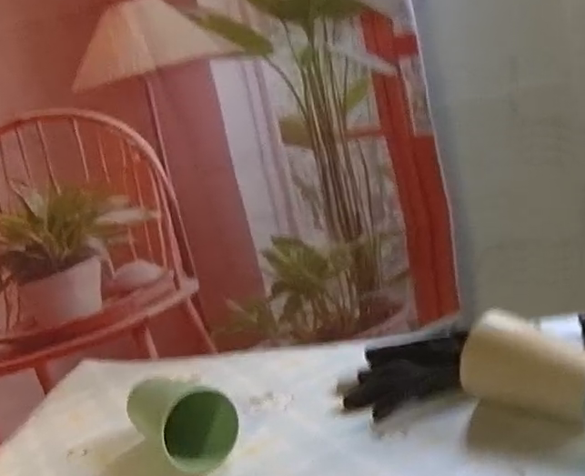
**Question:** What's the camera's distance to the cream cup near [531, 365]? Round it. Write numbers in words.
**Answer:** Nineteen inches.

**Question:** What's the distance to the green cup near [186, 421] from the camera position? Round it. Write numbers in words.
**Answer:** Twenty-two inches.

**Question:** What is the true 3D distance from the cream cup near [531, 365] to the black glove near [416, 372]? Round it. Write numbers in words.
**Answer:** Five inches.

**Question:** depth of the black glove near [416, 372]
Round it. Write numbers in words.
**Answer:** Twenty-three inches.

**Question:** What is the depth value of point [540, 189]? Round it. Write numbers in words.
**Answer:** Fifty-nine inches.

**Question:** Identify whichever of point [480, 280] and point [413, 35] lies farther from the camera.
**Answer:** Point [480, 280].

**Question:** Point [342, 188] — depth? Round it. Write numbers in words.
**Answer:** Forty-seven inches.

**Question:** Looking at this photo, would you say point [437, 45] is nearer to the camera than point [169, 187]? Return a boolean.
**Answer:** False

